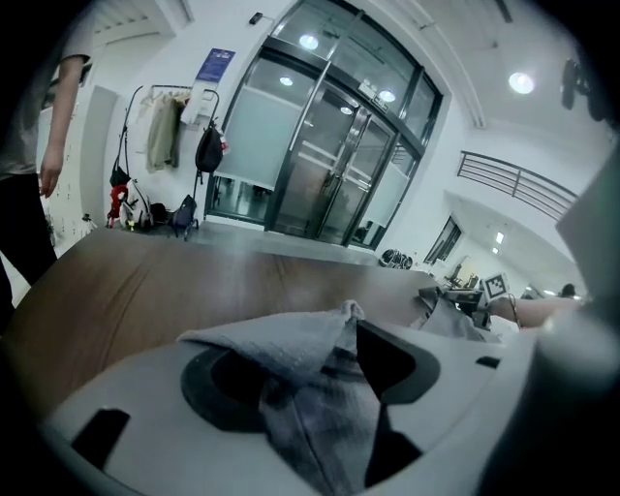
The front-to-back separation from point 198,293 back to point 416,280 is 0.35 metres.
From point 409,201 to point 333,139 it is 2.02 metres.
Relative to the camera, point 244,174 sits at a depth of 1.80 metres.
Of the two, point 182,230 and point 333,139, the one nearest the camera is point 182,230.
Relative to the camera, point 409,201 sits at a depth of 2.71 metres.
